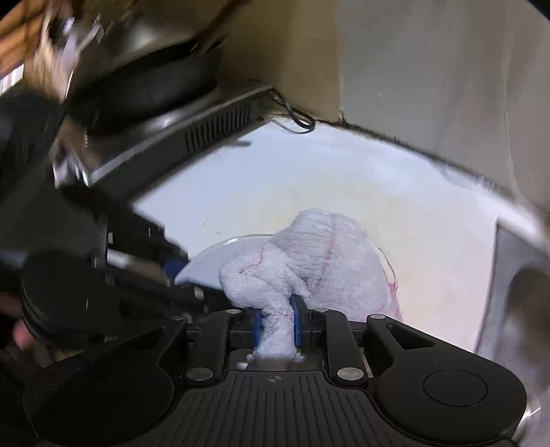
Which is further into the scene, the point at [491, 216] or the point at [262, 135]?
point at [262, 135]

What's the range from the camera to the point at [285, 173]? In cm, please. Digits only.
36.0

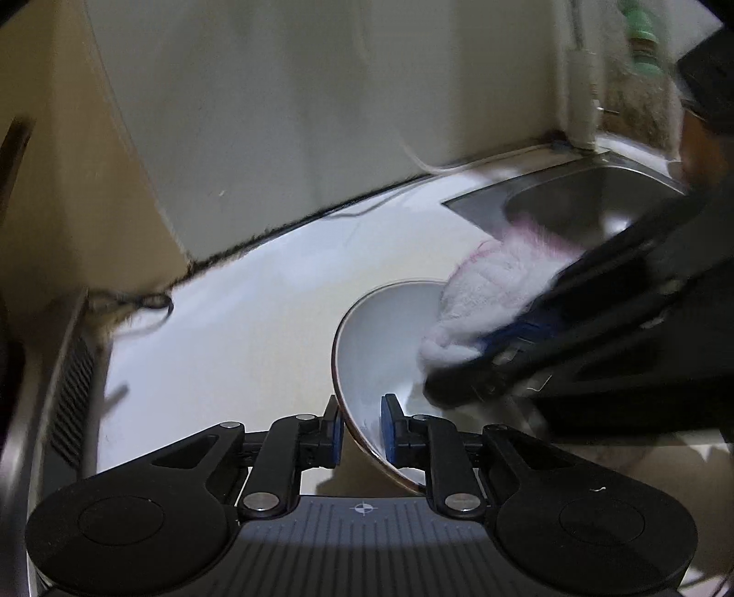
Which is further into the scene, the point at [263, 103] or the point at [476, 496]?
point at [263, 103]

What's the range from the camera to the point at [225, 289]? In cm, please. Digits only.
36.0

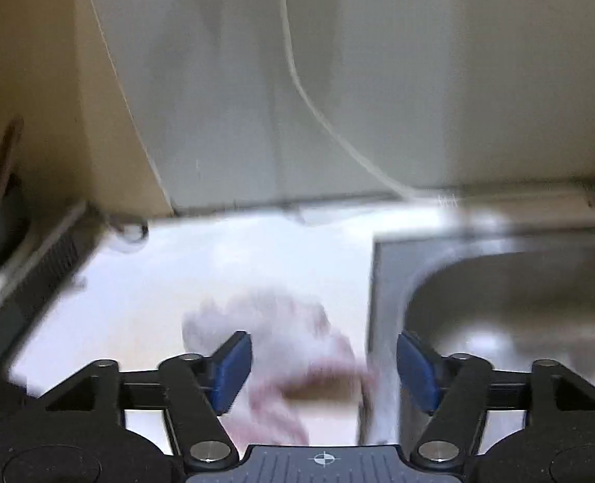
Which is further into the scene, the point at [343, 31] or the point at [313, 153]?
point at [313, 153]

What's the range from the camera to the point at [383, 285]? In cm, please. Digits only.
37.9

